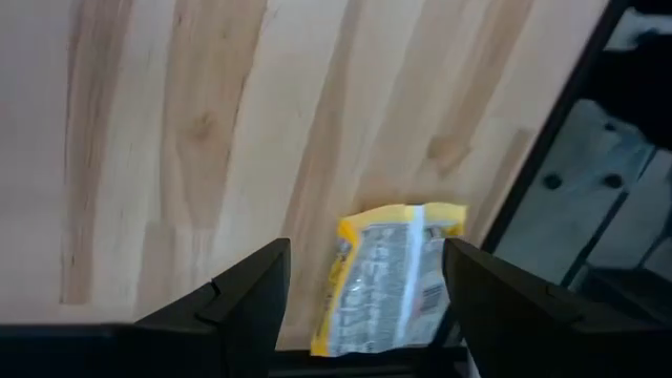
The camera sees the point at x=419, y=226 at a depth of 25 cm.
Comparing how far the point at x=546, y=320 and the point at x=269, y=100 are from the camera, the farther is the point at x=269, y=100.
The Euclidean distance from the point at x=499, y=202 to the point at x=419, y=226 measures 10 cm.
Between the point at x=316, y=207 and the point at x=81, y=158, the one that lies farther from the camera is the point at x=316, y=207.
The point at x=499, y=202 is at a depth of 30 cm.
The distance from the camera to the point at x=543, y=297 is 7 cm.
